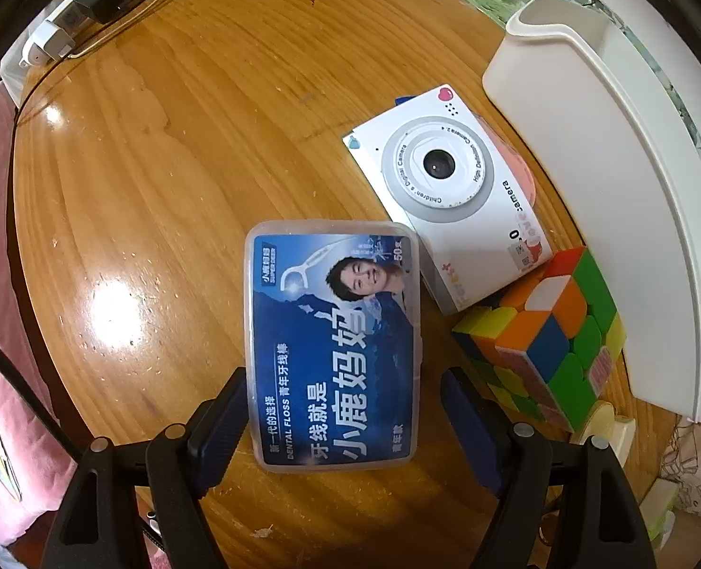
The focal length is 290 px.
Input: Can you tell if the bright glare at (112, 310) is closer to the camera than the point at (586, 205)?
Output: Yes.
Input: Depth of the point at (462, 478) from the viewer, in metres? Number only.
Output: 0.12
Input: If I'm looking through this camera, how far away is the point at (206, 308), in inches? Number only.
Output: 4
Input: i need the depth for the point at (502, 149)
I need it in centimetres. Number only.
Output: 12
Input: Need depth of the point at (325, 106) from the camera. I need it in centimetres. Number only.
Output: 13
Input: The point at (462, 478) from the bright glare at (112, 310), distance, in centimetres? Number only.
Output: 19
